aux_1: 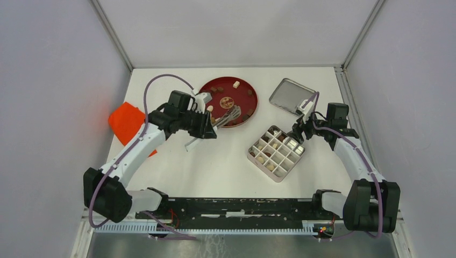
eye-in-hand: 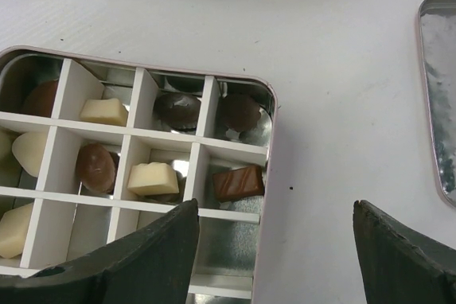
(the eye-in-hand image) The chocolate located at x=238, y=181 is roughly 2.1 cm across.
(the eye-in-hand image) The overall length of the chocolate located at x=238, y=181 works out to 3.5 cm.
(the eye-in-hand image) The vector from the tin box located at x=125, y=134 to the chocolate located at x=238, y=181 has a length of 7.8 cm.
